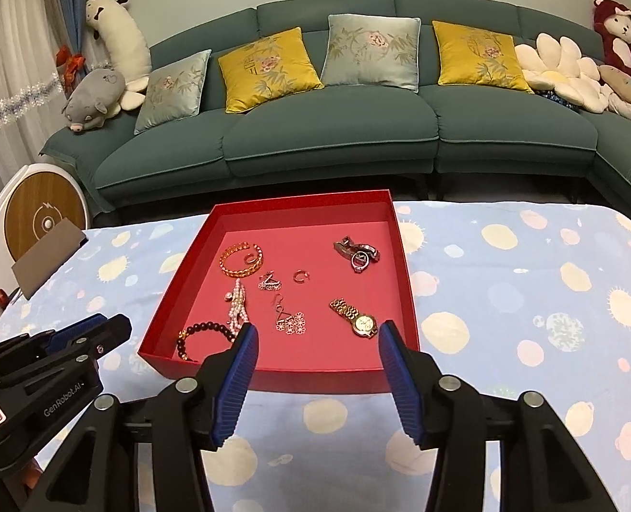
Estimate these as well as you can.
What is the true 3D distance from the green sofa @ (341,130) to the gold wristwatch @ (355,317) (m)? Use a full sentence.

As the crow flies, the green sofa @ (341,130) to the gold wristwatch @ (355,317) is 0.712m.

What is the true 3D distance from pixel (435,250) to pixel (469,220) (m)? Use a full sentence.

As the crow flies, pixel (435,250) to pixel (469,220) is 0.085m.

What is the true 3D distance from pixel (478,363) to pixel (442,68) (m)? Use a full sentence.

As the crow flies, pixel (478,363) to pixel (442,68) is 1.226m.

What is the true 3D distance from pixel (526,319) to pixel (550,105) (m)? Use a full sentence.

As the crow flies, pixel (526,319) to pixel (550,105) is 1.056m.

Would the green sofa @ (341,130) be farther from the viewpoint than the gold wristwatch @ (355,317)?

yes

